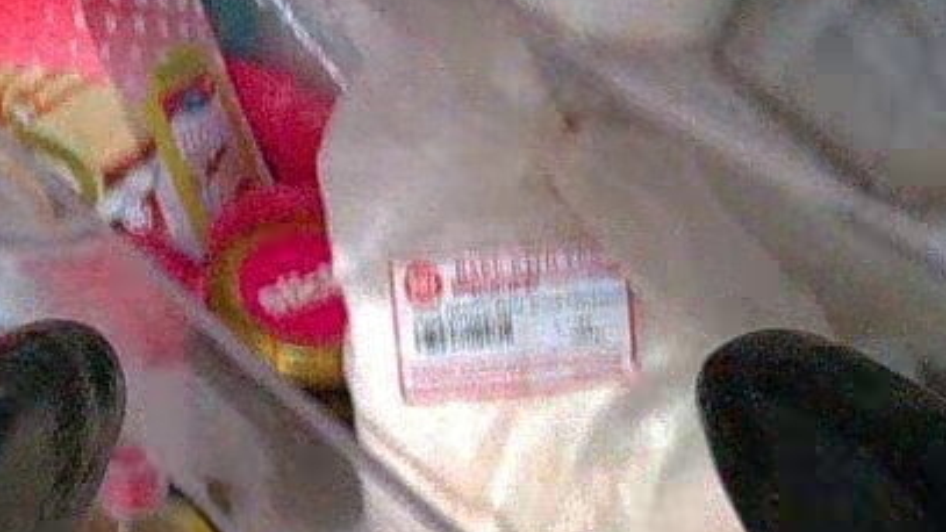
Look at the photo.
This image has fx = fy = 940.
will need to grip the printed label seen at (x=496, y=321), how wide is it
3.9 centimeters
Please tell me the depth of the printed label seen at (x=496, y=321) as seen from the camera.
24.7 centimeters
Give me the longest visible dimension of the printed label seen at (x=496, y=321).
6.1 centimeters
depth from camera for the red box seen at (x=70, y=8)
32.9 centimeters
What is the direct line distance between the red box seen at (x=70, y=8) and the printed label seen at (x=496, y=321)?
19.0 centimeters
